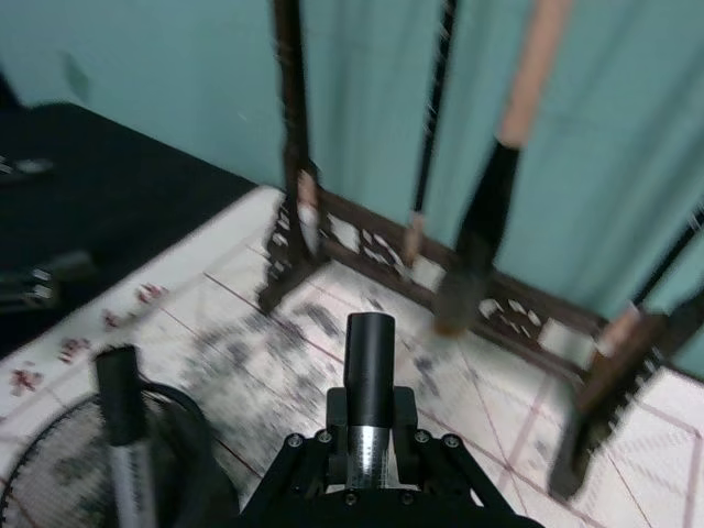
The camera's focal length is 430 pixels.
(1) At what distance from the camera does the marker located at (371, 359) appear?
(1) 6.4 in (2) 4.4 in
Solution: 1
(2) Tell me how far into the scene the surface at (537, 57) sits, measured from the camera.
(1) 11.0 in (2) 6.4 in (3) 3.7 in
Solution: 2
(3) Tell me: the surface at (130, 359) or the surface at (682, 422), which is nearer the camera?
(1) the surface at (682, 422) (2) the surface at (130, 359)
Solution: 2
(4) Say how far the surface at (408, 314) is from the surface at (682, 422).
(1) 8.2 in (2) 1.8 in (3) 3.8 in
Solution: 1
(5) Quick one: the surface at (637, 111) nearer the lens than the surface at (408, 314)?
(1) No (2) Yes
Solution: 2
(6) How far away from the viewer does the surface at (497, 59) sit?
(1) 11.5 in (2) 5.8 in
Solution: 1
